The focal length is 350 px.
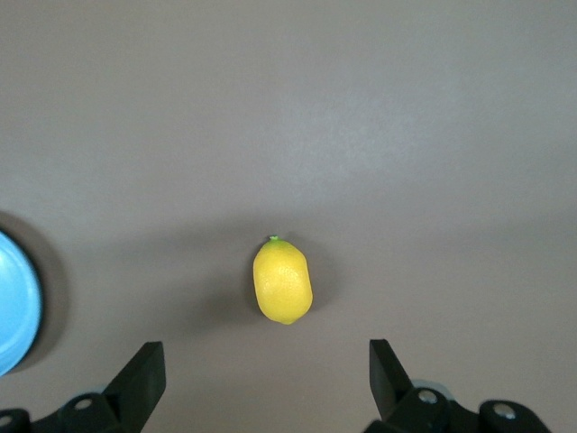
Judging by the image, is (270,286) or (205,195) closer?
(270,286)

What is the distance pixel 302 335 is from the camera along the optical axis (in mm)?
403

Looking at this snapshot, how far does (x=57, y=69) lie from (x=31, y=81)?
0.105 feet

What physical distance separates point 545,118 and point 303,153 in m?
0.268

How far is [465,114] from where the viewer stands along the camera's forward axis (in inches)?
14.89

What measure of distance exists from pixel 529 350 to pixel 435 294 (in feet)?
0.434

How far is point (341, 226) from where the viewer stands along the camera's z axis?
0.391m

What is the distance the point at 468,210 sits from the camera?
38.8 cm

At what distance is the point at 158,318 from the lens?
0.401 metres

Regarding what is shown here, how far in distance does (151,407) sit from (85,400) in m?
0.039

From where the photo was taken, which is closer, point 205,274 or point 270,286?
point 270,286

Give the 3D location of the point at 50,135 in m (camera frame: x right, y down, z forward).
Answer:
(-0.266, -0.091, 0.382)

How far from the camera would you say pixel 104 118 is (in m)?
0.380

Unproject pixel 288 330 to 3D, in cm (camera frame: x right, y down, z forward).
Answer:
(-0.2, 13.0, 40.2)

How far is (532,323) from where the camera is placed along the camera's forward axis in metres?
0.400

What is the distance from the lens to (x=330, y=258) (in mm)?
394
